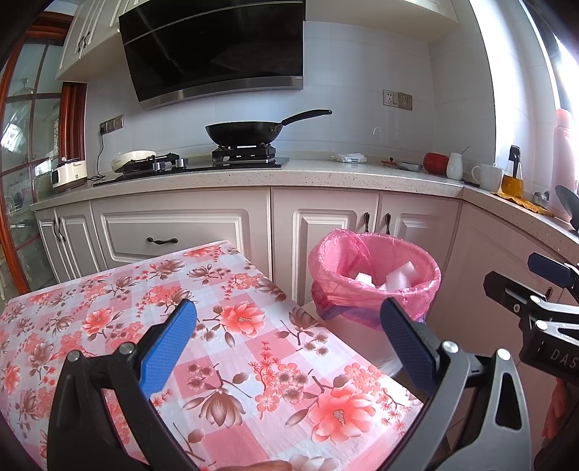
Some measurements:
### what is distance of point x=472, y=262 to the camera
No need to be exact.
Looks like 0.49 m.

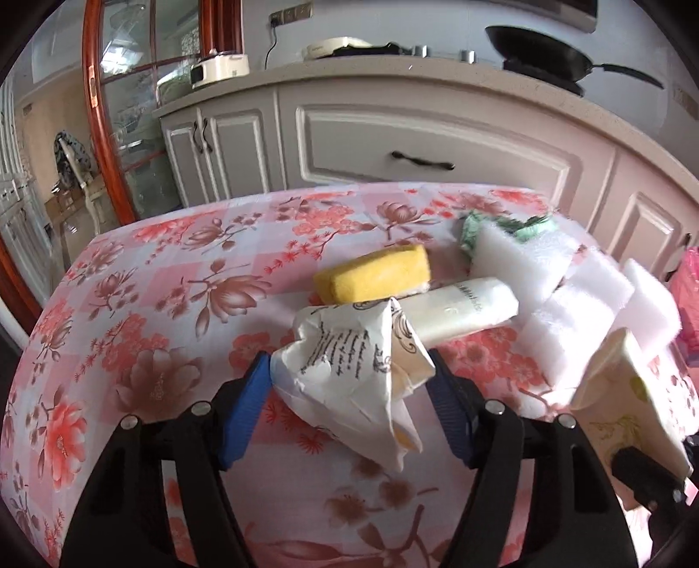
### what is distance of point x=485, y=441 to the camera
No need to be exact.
Looks like 0.06 m.

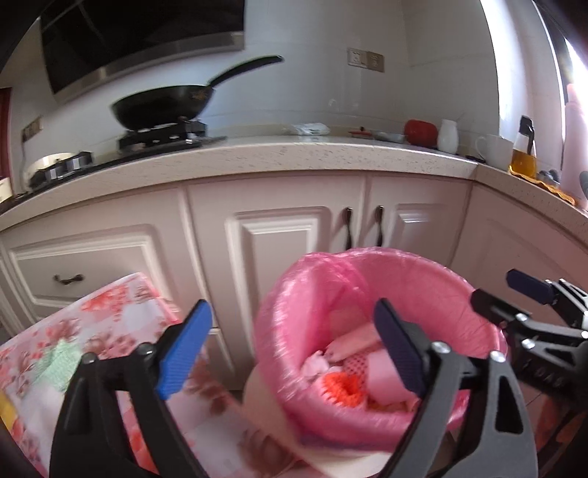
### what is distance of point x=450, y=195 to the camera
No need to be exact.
Looks like 0.39 m.

